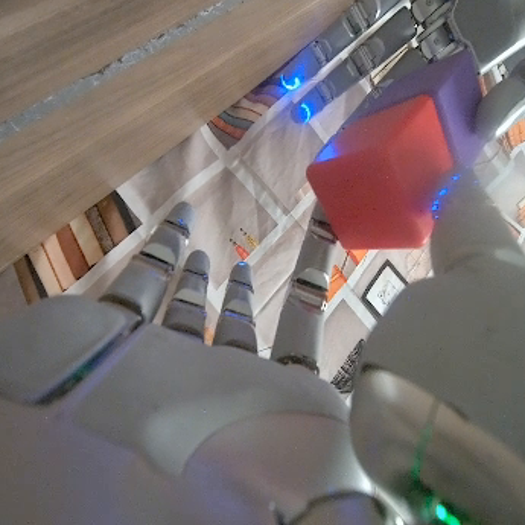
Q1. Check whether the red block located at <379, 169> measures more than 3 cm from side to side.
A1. yes

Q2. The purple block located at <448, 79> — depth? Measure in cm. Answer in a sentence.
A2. Relative to the camera, the purple block located at <448, 79> sits at a depth of 13.6 cm.

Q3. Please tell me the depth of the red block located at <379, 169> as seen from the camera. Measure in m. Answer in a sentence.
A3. From where the picture was taken, the red block located at <379, 169> is about 0.125 m away.

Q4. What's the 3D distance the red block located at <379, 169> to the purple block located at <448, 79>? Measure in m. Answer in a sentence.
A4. The Euclidean distance from the red block located at <379, 169> to the purple block located at <448, 79> measures 0.048 m.

